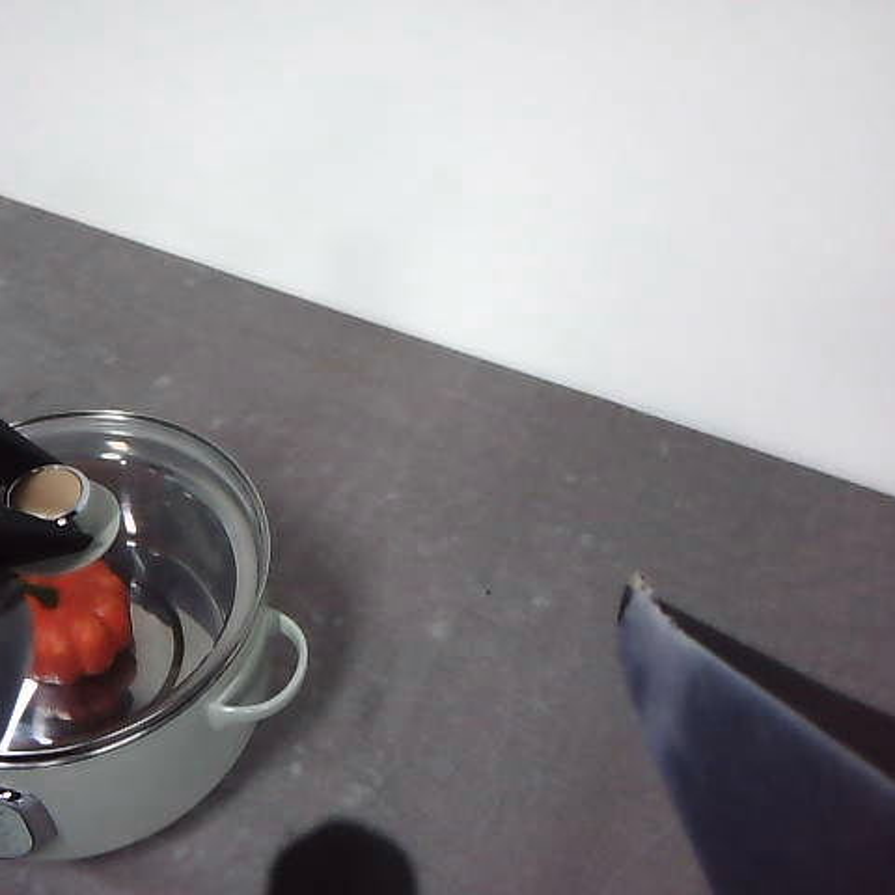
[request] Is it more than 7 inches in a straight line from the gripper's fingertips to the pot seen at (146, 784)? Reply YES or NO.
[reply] YES
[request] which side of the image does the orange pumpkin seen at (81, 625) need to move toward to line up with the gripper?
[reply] right
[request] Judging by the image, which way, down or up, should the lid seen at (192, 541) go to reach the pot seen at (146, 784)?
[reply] down
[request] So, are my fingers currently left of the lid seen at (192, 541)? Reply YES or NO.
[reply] NO
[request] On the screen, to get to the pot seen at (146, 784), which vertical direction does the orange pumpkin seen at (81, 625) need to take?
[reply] down
